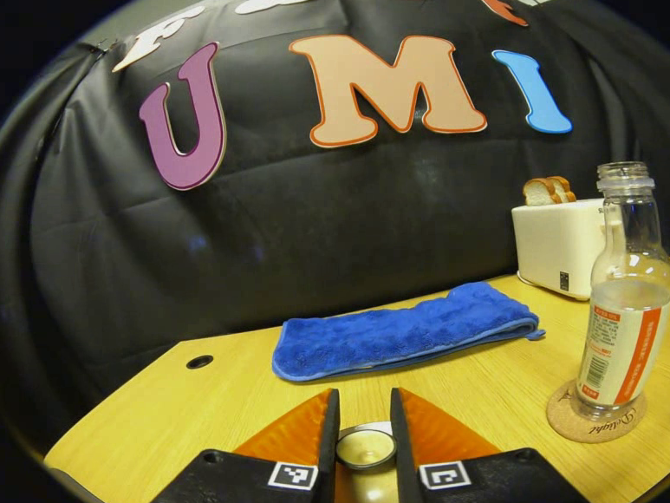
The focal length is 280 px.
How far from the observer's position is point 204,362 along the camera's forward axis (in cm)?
41.8

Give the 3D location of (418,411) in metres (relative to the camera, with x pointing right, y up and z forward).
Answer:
(0.036, -0.083, 0.105)

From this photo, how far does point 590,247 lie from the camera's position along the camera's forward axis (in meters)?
0.27

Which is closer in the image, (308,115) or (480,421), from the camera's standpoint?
(480,421)

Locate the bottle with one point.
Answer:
[626, 305]

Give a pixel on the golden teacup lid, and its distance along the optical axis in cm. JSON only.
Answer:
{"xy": [366, 448], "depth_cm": 9.0}

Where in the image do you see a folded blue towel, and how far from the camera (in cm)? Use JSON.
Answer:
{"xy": [400, 336], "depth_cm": 30.4}

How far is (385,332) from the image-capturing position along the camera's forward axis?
1.060 feet

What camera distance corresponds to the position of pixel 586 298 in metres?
0.29

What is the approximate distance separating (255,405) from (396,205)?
416mm

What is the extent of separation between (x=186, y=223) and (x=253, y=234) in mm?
155

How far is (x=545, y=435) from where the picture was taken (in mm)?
113

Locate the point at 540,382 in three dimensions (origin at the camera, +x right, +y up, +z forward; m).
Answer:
(0.187, -0.135, 0.180)

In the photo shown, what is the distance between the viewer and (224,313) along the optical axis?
0.55m

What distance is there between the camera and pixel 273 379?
1.067 ft

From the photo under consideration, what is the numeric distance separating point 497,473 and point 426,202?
487mm

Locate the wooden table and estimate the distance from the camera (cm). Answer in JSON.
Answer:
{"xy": [184, 418], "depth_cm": 23.9}

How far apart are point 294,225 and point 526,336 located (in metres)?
0.42

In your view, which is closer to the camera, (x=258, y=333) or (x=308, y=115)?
(x=308, y=115)

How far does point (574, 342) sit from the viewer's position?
216 mm
